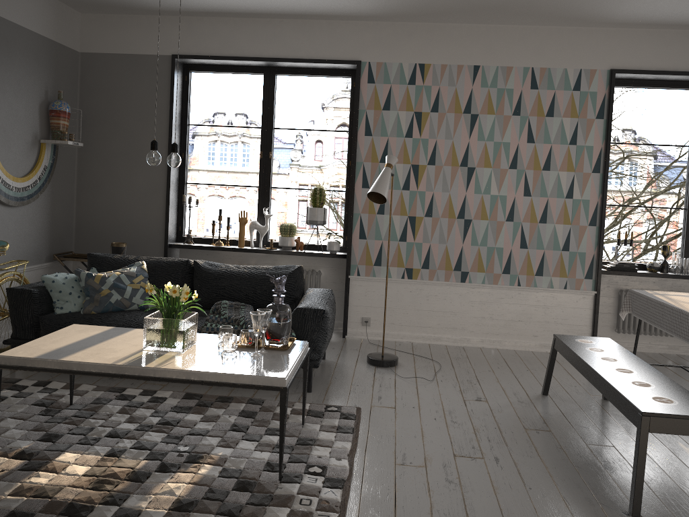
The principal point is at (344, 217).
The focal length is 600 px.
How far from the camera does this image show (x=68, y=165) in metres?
5.76

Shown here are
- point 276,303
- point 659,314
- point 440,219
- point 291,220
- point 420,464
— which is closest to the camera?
point 420,464

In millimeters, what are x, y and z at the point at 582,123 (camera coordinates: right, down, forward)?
(2181, -864, 5458)

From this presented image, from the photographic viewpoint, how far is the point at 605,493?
2868mm

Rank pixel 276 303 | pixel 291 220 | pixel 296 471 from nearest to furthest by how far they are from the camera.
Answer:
1. pixel 296 471
2. pixel 276 303
3. pixel 291 220

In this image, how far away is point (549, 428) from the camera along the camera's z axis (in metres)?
3.67

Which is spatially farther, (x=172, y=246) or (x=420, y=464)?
(x=172, y=246)

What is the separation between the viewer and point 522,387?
4.45m

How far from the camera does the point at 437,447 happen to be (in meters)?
3.29

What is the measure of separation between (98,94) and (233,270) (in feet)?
8.25

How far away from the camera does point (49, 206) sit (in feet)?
18.0

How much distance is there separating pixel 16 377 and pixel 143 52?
3.21 meters

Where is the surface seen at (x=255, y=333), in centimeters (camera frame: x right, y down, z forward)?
(-46, 60, 310)

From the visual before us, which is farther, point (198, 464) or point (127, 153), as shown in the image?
point (127, 153)

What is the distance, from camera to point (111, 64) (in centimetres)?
582

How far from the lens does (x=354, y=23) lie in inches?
221

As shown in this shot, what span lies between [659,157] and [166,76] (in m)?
35.6

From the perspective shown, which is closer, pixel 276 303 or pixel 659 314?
pixel 276 303

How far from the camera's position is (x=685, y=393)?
302cm

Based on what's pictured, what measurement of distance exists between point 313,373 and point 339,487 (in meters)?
1.77

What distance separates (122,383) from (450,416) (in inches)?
87.4

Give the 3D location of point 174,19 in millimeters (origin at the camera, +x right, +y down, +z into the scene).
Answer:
(-1640, -1917, 5748)

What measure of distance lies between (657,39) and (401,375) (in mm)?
3777
